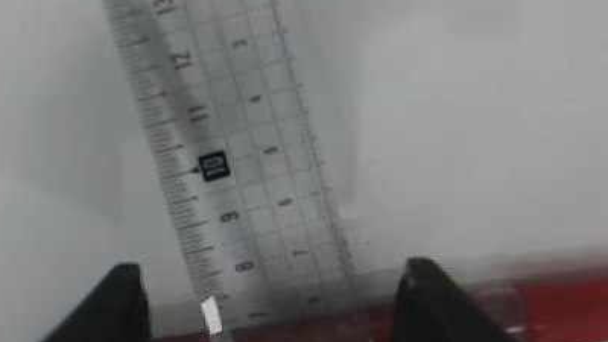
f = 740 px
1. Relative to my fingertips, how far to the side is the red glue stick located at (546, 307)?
5.4 centimeters to the right
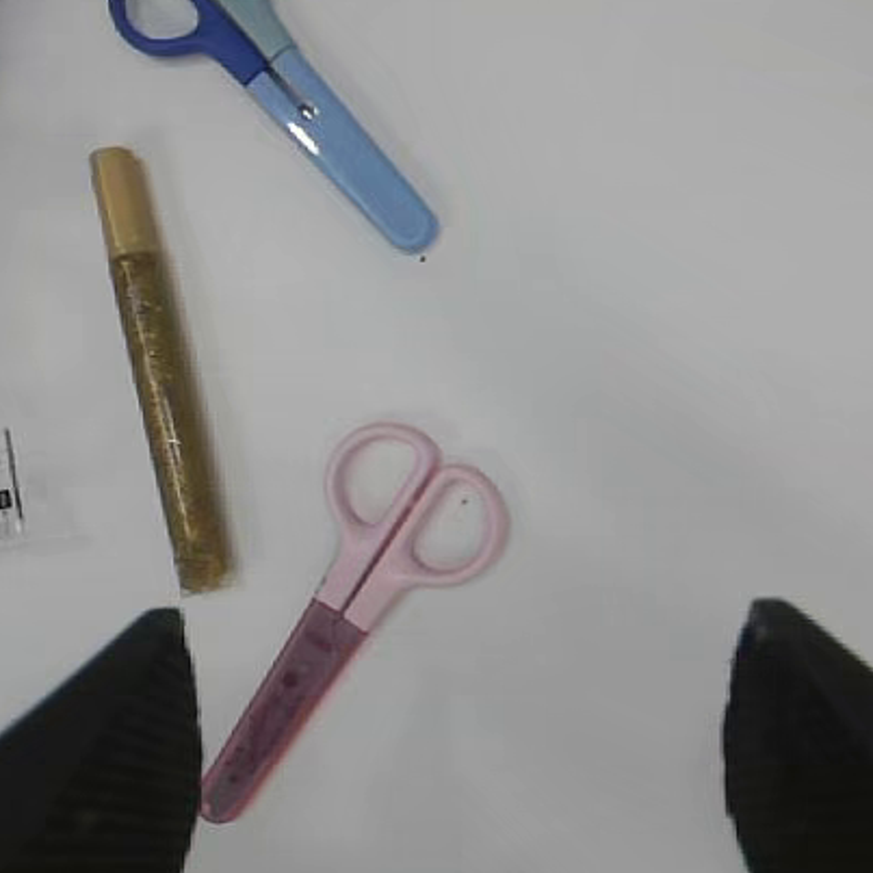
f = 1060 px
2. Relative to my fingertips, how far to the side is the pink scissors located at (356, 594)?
2.5 centimeters to the left
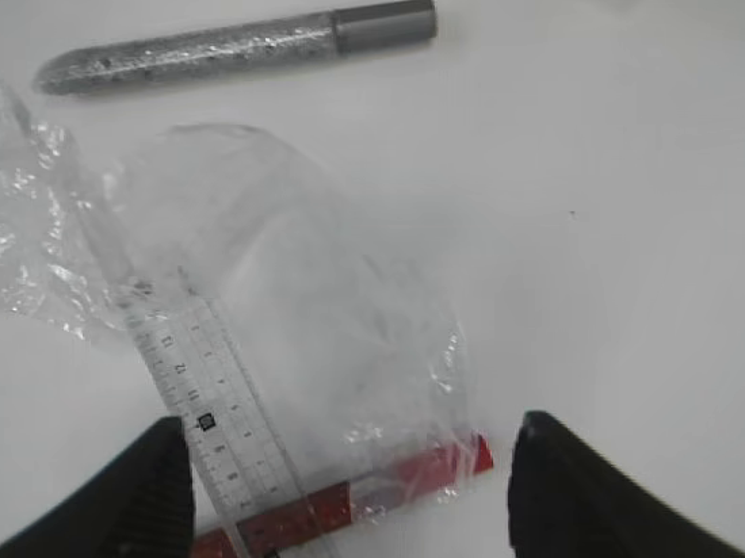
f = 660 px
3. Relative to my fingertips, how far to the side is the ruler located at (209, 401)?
4.6 centimeters to the left
